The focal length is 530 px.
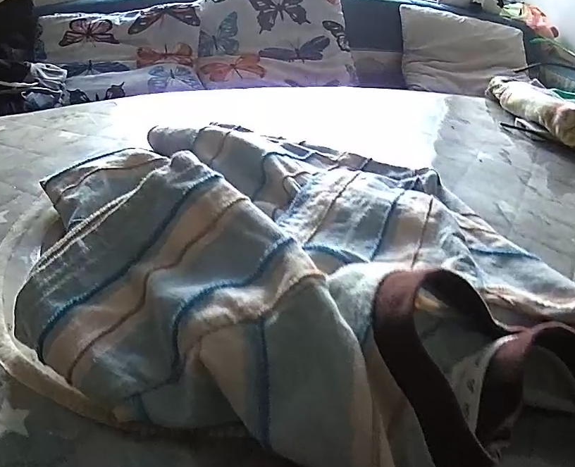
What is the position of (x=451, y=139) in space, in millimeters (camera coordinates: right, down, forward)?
(169, -103, 530)

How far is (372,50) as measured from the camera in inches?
82.90

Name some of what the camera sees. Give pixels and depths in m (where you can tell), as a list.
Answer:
- brown waistband (403, 349): 0.173 m
- pale ring-shaped mat (1, 313)

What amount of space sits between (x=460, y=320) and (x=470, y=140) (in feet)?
1.212

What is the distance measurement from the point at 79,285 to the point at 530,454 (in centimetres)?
21.7

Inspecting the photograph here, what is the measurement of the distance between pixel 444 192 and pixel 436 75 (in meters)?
1.824

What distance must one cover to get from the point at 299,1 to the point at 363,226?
71.49 inches

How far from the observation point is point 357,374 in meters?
0.172

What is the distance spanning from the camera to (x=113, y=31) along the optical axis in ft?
5.759

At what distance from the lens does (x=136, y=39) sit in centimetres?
177.6

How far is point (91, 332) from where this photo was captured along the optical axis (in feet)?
0.697

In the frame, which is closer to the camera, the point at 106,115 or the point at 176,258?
the point at 176,258

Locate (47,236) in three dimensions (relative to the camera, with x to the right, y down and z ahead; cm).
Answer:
(-15.8, -0.4, 32.7)

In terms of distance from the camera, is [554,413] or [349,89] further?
[349,89]

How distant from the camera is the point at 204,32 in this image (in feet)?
6.021

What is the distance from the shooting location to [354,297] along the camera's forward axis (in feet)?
0.631

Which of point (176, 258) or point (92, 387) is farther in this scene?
point (176, 258)

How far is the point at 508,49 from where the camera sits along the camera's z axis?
82.80 inches
